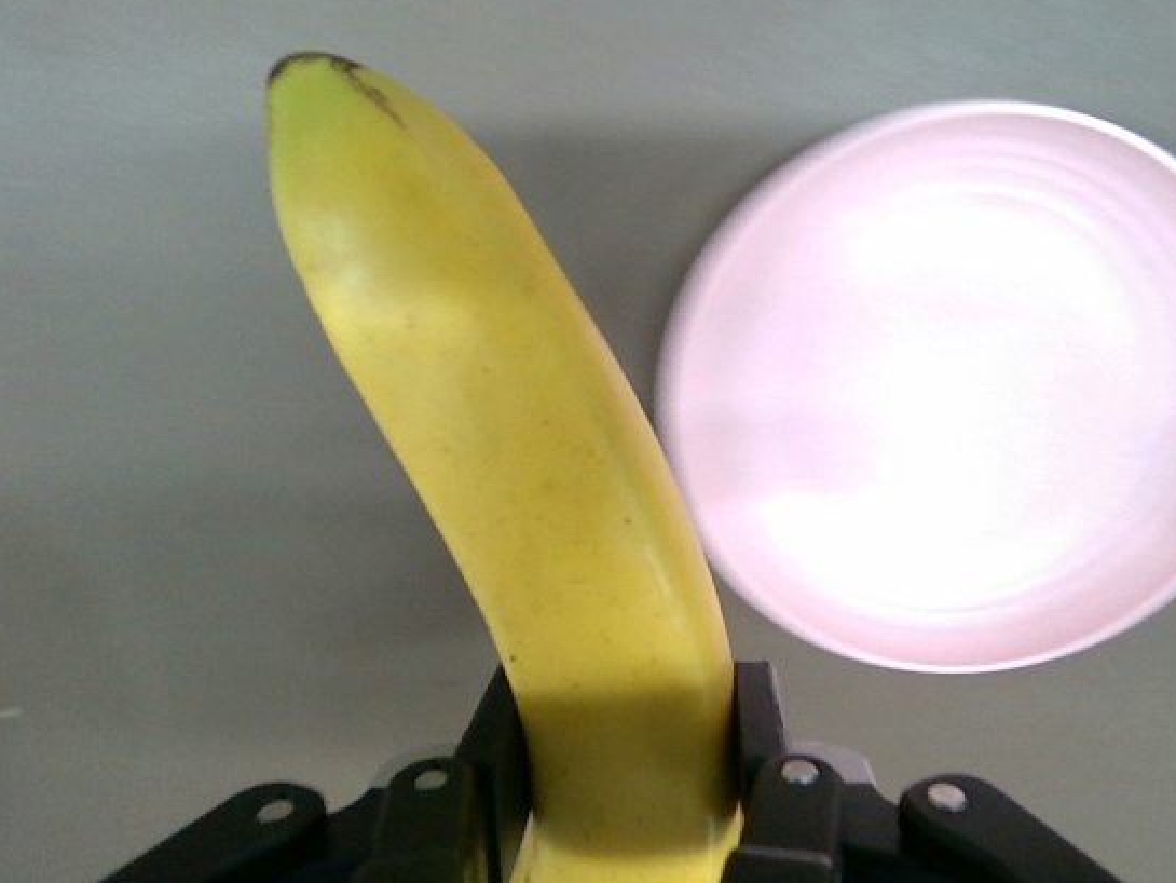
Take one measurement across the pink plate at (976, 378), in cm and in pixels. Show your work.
True size ~ 19.3 cm
Edges: (872, 123), (1083, 645)
Size in pixels = sqrt((1083 - 872)**2 + (645 - 123)**2) = 563 px
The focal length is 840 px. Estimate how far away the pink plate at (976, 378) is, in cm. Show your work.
Distance from the camera = focal length * true size / size in pixels = 840 * 19.3 / 563 = 28.8 cm
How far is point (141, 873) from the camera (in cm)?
9.7
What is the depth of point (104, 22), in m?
0.284
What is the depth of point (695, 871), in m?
0.133
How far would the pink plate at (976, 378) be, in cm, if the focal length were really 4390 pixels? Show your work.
Distance from the camera = focal length * true size / size in pixels = 4390 * 19.3 / 563 = 150.5 cm
